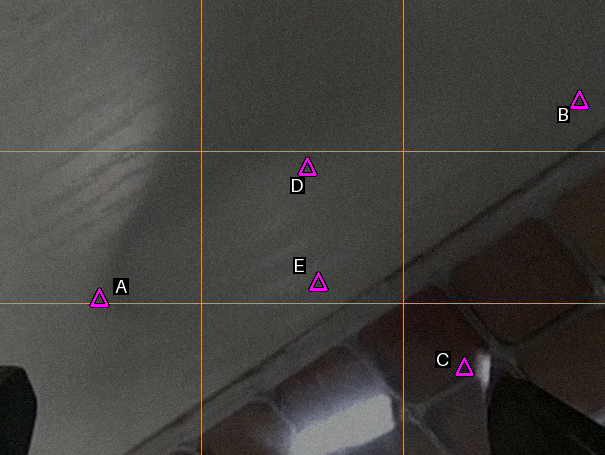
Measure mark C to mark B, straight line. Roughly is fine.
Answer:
5 cm
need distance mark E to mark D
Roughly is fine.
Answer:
2 cm
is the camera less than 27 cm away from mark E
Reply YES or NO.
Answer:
YES
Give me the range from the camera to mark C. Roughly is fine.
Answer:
16 cm
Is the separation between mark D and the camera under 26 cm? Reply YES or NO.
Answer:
YES
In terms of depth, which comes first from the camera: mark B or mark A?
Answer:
Mark B
